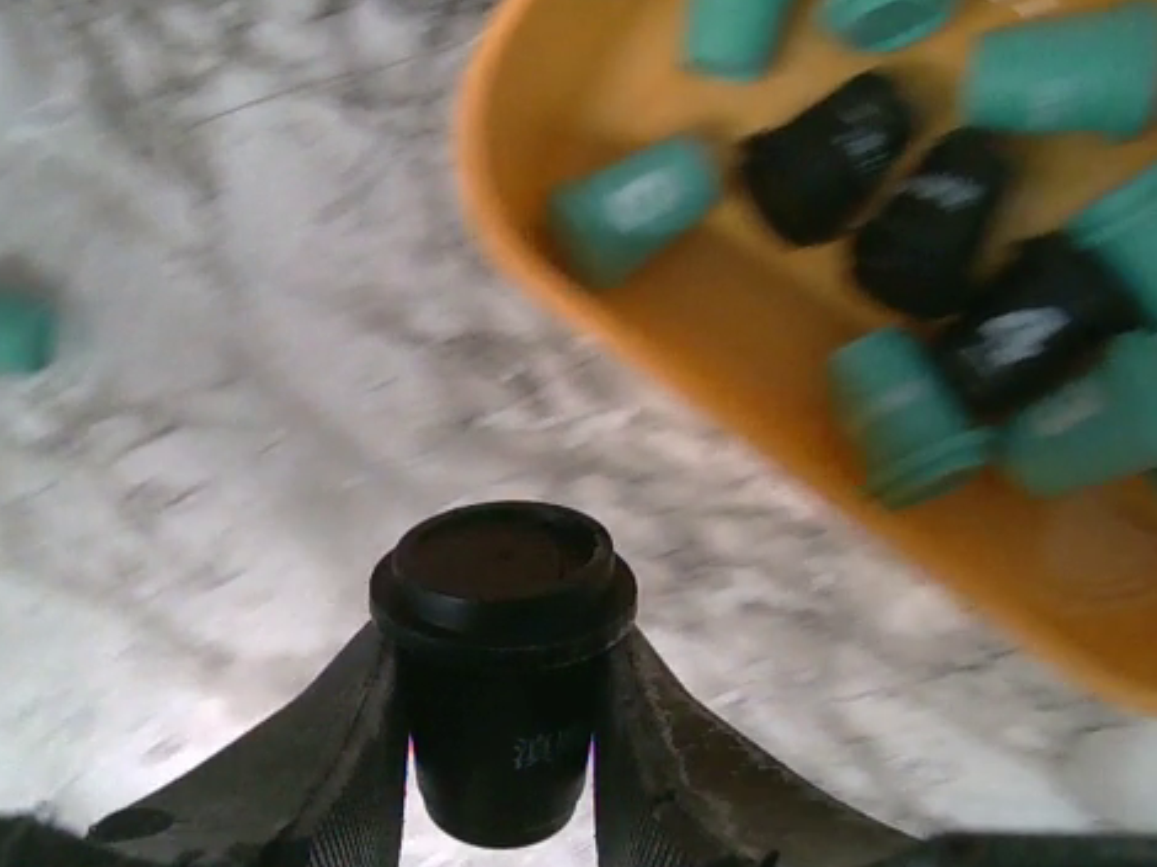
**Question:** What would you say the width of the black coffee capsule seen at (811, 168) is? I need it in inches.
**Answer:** 1.1

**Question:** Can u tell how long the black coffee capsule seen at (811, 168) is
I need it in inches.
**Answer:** 1.8

